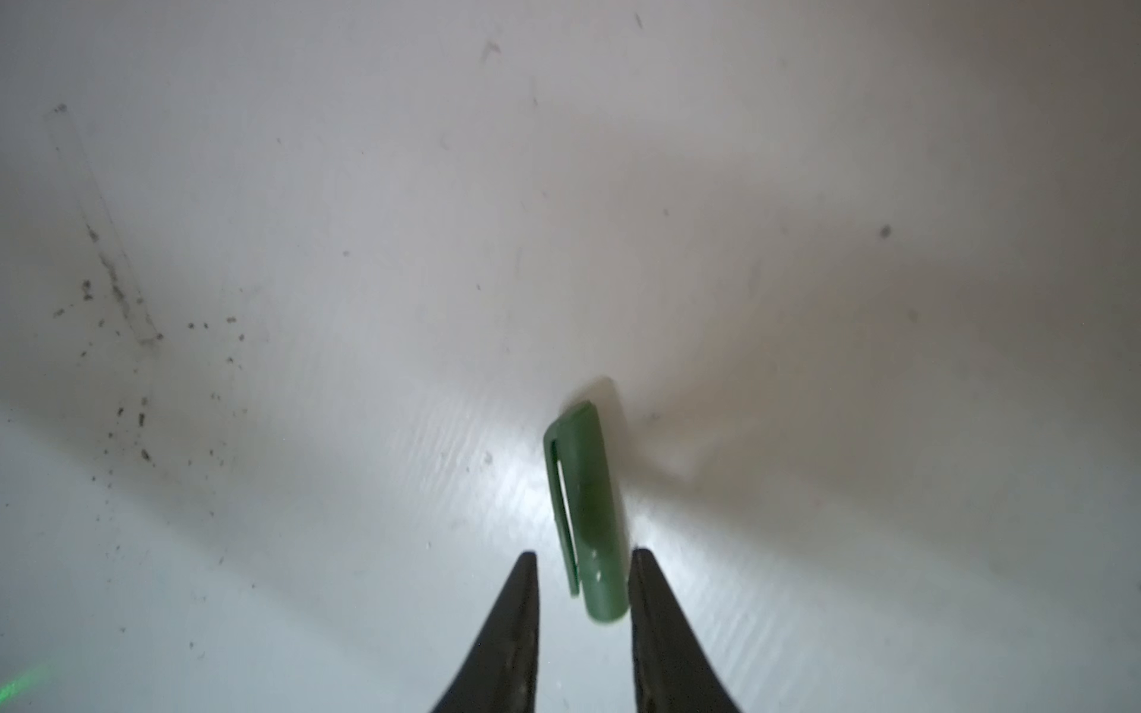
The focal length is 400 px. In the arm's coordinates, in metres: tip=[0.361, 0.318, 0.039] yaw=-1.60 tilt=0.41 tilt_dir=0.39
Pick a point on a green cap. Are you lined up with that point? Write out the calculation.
Green cap: at (587, 494)
Going straight down, the gripper lands at: (592, 526)
Offset right in the picture ≈ -0.001 m
Offset up in the picture ≈ 0.009 m
Picture right, in the arm's axes = (cos(yaw), sin(yaw)) = (cos(-1.60), sin(-1.60)) = (-0.029, -1.000)
Picture up, in the arm's axes = (-sin(yaw), cos(yaw)) = (1.000, -0.029)
Move = offset right · picture right + offset up · picture up = -0.001 · (-0.029, -1.000) + 0.009 · (1.000, -0.029) = (0.009, 0.001) m
New position = tip + move = (0.361, 0.318) + (0.009, 0.001) = (0.370, 0.319) m
Length of the move = √(0.009² + 0.001²) = 0.009 m
Lined up (within 0.02 m)? 0.009 < 0.02, so yes
